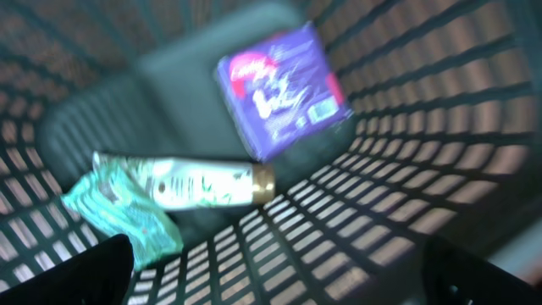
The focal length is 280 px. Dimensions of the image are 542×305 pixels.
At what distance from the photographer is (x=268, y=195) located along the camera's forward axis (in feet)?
1.068

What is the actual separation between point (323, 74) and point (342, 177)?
0.392ft

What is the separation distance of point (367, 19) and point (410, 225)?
0.652 feet

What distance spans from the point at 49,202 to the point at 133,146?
0.326 ft

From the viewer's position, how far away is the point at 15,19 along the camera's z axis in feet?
0.623

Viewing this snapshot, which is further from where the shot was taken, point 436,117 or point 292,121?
point 292,121

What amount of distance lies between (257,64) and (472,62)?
0.197 meters

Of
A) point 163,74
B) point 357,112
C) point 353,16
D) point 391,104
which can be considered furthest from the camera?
point 357,112

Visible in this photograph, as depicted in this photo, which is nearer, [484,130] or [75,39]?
[484,130]

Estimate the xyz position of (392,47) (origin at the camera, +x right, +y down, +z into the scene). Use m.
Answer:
(0.117, -0.104, 0.266)

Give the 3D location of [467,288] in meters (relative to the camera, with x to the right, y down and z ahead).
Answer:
(0.048, 0.033, 0.067)

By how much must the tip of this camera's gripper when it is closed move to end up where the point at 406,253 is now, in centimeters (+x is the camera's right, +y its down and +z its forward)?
(8.4, 2.8, 7.4)

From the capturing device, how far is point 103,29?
0.243 metres

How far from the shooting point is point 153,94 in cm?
33.1

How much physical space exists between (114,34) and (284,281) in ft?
0.869

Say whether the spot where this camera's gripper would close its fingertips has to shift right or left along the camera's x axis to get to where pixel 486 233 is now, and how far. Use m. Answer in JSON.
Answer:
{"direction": "right", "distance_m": 0.123}

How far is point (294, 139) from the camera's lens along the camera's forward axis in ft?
1.041

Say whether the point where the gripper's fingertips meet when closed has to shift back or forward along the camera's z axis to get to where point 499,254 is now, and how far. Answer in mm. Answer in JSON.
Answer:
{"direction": "forward", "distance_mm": 52}

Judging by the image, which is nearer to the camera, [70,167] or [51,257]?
[51,257]

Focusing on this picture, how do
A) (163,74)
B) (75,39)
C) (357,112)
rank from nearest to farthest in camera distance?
(75,39), (163,74), (357,112)

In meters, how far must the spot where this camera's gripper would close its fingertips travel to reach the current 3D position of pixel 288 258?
0.138

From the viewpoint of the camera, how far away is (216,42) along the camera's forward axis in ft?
1.114

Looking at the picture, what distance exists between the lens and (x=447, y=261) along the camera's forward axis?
3.00 inches

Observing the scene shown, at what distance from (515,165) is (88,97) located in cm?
40.6

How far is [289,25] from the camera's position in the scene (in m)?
0.347

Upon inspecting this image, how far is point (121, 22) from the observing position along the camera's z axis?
246mm

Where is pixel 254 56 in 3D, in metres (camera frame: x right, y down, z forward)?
(-0.020, -0.107, 0.302)
